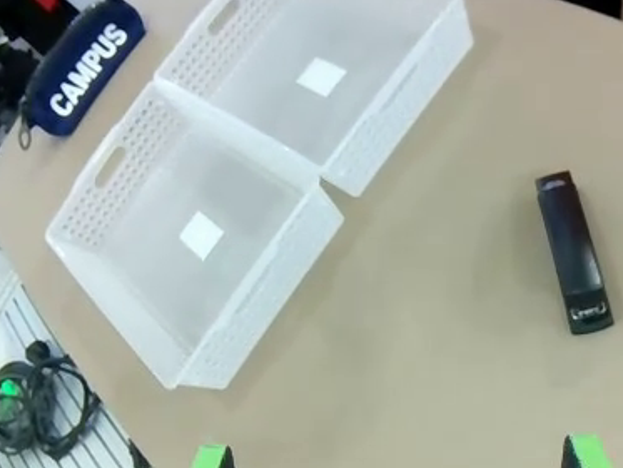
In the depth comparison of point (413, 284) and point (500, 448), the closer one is point (500, 448).
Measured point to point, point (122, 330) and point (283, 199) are 195 mm apart.
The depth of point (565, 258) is 396 mm.
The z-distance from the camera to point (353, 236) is 537 mm.
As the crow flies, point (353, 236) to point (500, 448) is 225 mm.
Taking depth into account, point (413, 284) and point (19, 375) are 694 mm apart.
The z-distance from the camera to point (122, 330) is 530 mm.
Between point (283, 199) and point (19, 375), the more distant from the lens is point (19, 375).
